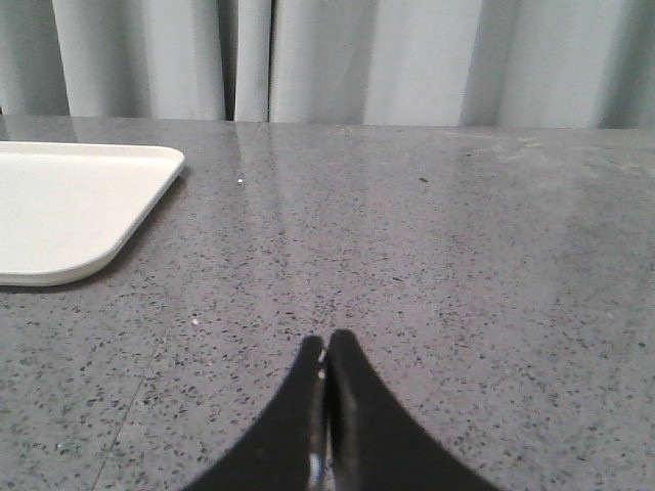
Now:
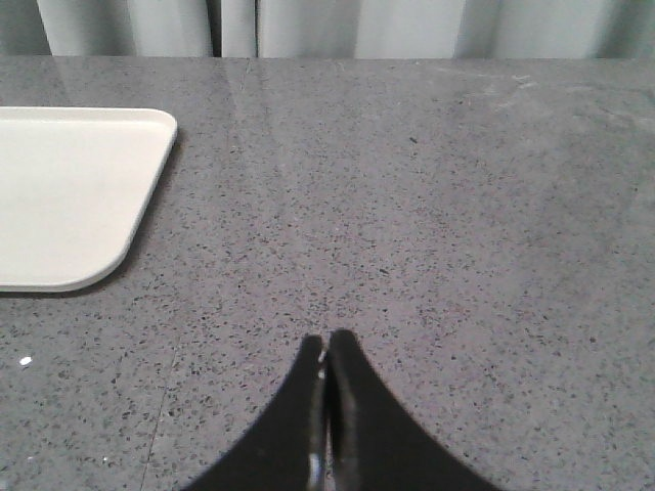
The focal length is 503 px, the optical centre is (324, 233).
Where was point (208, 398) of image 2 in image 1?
[192, 388]
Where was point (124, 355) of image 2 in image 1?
[99, 345]
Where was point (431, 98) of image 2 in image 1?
[439, 152]
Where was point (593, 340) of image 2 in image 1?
[642, 344]
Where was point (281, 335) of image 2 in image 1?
[282, 331]
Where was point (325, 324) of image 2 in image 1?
[333, 323]
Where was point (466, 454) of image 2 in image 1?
[507, 453]
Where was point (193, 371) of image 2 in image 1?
[177, 362]
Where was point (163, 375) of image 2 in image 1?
[141, 365]
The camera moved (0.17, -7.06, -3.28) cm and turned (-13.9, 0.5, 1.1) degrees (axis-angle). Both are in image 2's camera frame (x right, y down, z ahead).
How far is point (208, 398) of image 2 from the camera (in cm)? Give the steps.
Same point in image 1: (192, 388)
Lens distortion: small
With the camera's turn undone = (192, 388) rotated by (13.9, -0.5, -1.1) degrees = (195, 264)
Parallax in y = 264 − 398 = -134 px
Pixels from centre = 264 − 233 = 31 px
Depth = (focal length × move down − pixels from centre × move ahead) ÷ parallax = (503 × (-7.06) − 31 × (-3.28)) ÷ (-134) = (-3551.18 − (-101.68)) ÷ (-134) = -3449.5 ÷ (-134) = 25.7 cm
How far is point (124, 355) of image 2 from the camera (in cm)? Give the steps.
Same point in image 1: (99, 345)
Lens distortion: small
With the camera's turn undone = (99, 345) rotated by (13.9, -0.5, -1.1) degrees = (100, 226)
Parallax in y = 226 − 355 = -129 px
Pixels from centre = 226 − 233 = -7 px
Depth = (focal length × move down − pixels from centre × move ahead) ÷ parallax = (503 × (-7.06) − (-7) × (-3.28)) ÷ (-129) = (-3551.18 − 22.96) ÷ (-129) = -3574.14 ÷ (-129) = 27.7 cm
